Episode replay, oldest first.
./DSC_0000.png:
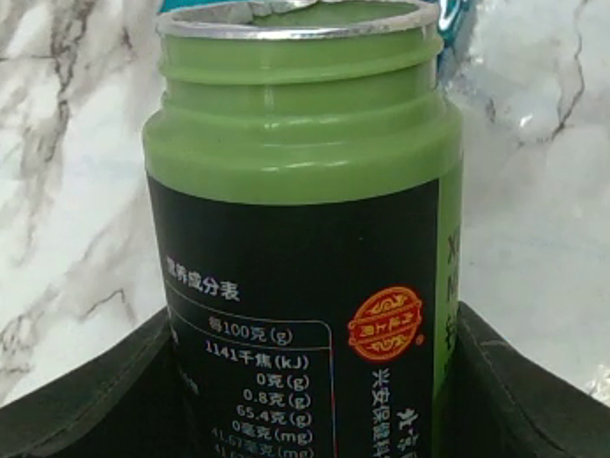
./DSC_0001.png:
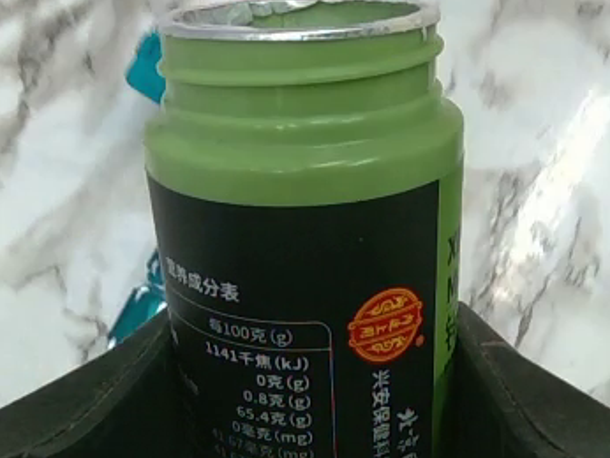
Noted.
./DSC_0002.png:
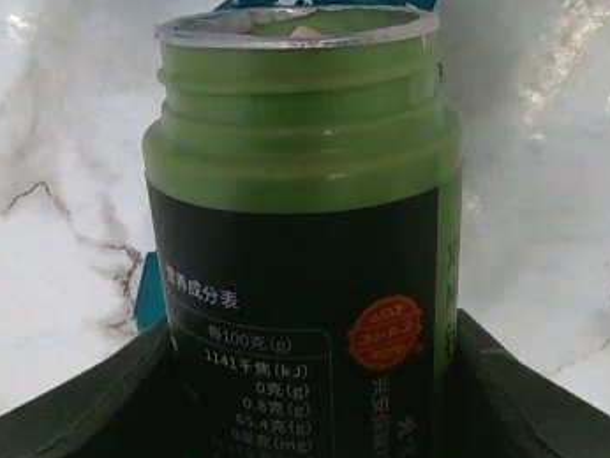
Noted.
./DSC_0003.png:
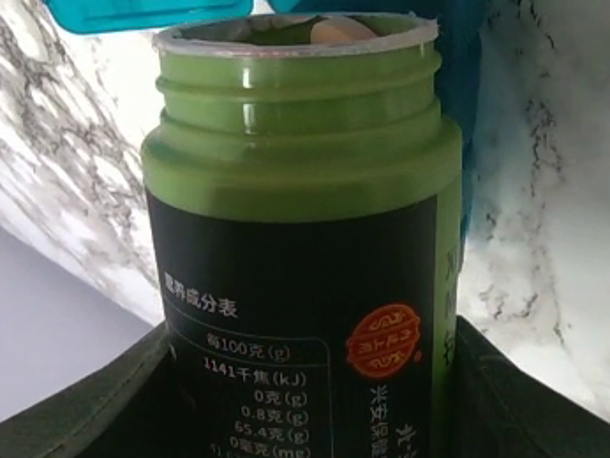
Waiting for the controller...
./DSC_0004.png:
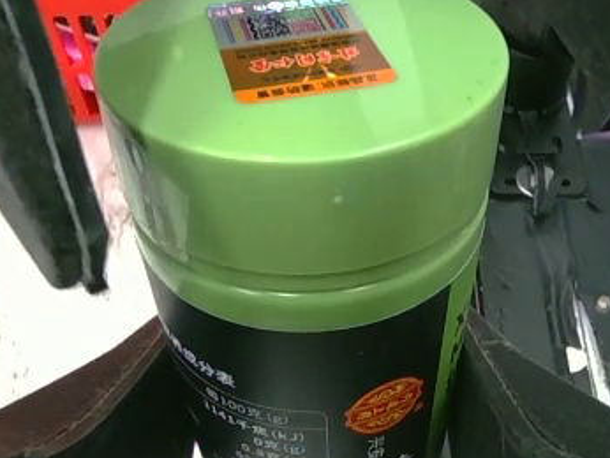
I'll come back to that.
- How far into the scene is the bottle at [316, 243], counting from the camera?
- 72 millimetres.
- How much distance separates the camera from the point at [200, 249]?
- 76 millimetres.
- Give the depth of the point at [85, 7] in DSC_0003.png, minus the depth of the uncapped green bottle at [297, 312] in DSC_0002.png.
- 33 millimetres.
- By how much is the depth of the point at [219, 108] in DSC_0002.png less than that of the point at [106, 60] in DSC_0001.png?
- 192 millimetres.
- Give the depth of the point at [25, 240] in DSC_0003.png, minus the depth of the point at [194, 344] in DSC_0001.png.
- 553 millimetres.
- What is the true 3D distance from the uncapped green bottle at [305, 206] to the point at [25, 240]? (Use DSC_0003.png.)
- 626 millimetres.
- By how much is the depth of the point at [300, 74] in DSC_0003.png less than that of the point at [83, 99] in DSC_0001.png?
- 196 millimetres.
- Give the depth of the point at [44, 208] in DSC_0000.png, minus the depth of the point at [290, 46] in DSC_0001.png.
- 150 millimetres.
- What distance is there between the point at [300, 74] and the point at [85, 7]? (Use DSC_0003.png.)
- 63 millimetres.
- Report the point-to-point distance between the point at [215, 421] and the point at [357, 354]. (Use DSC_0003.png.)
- 26 millimetres.
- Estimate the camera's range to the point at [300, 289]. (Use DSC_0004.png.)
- 78 millimetres.
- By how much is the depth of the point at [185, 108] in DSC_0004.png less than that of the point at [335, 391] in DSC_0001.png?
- 30 millimetres.
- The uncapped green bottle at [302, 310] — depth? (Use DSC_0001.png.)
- 96 millimetres.
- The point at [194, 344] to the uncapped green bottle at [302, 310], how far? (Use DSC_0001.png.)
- 21 millimetres.
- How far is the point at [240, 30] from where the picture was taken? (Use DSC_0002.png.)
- 113 millimetres.
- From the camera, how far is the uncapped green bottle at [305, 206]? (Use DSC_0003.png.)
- 90 millimetres.
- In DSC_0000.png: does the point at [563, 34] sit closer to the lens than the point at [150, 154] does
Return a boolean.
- False
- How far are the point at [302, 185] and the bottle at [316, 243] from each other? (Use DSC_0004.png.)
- 8 millimetres.
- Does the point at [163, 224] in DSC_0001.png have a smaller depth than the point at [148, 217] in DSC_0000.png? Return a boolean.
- True
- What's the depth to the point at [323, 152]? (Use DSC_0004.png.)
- 65 millimetres.
